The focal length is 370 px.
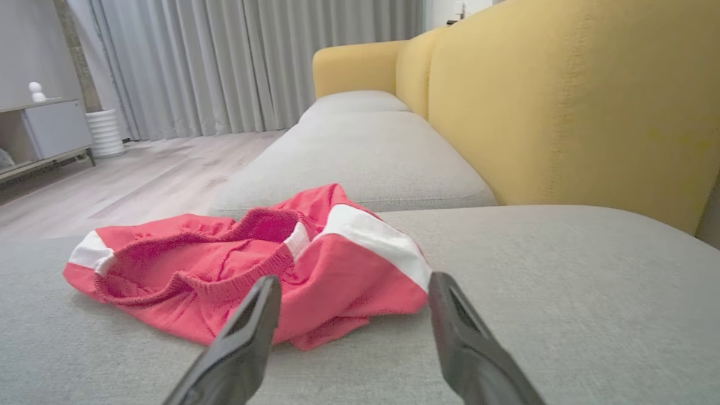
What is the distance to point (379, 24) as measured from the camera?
3.571m

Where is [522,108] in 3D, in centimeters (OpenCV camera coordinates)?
(29.0, -16.5, 68.9)

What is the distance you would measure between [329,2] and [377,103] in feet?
6.469

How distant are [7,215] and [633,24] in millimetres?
2589

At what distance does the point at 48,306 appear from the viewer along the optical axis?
30.0cm

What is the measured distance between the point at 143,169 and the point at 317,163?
7.503 ft

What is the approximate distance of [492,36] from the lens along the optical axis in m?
0.879

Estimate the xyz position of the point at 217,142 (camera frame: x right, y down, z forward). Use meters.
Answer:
(-1.288, -0.537, 3.380)

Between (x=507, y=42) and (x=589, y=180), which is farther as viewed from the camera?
(x=507, y=42)

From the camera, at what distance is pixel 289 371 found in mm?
219

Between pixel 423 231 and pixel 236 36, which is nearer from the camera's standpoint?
pixel 423 231

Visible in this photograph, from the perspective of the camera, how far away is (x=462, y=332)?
8.1cm

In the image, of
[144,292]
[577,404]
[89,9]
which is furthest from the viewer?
[89,9]

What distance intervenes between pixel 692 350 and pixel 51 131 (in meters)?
3.194

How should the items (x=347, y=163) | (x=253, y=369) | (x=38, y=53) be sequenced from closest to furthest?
(x=253, y=369) < (x=347, y=163) < (x=38, y=53)

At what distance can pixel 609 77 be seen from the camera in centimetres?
55.9

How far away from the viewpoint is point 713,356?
221 millimetres

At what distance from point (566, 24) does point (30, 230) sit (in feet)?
6.935

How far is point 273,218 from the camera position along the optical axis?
0.296 meters

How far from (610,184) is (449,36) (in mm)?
933

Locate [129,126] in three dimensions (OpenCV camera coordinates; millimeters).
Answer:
(-2349, -772, 3781)

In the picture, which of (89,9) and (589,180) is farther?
(89,9)

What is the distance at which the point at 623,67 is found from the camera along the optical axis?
0.554 meters
